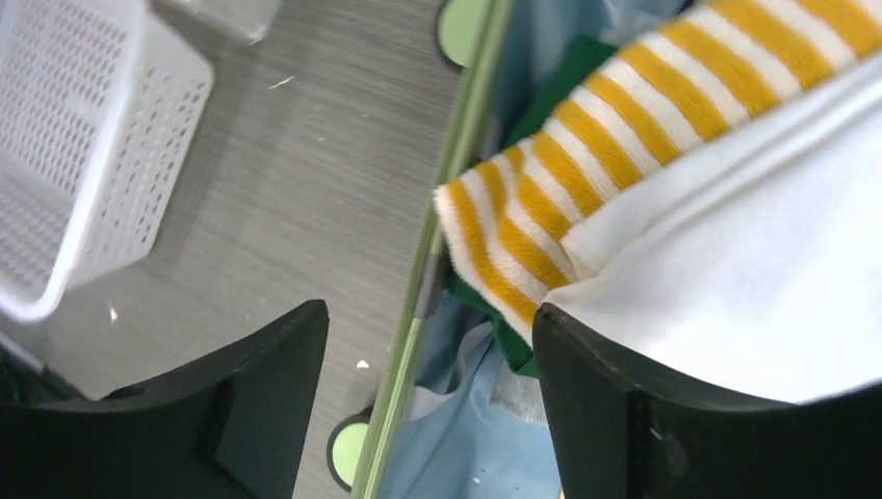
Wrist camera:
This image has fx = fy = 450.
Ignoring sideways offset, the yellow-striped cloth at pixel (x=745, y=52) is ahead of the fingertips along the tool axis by 0.066 metres.
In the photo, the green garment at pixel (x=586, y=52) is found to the right of the gripper.
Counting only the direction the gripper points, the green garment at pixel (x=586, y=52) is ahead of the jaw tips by 0.131 metres.
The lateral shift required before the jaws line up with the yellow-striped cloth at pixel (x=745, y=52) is 0.107 metres right.
